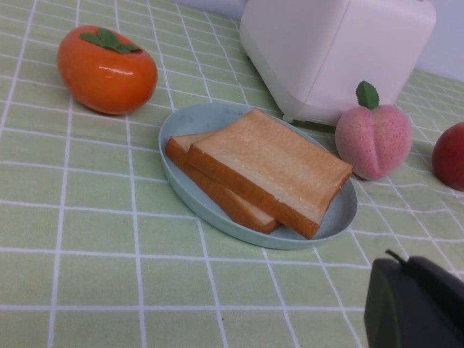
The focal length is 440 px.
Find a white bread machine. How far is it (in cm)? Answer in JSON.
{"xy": [334, 53], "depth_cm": 43.9}
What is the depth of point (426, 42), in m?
0.452
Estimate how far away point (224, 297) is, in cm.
28.1
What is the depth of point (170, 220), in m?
0.319
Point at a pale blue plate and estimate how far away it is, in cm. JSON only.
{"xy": [189, 121], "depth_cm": 41.5}
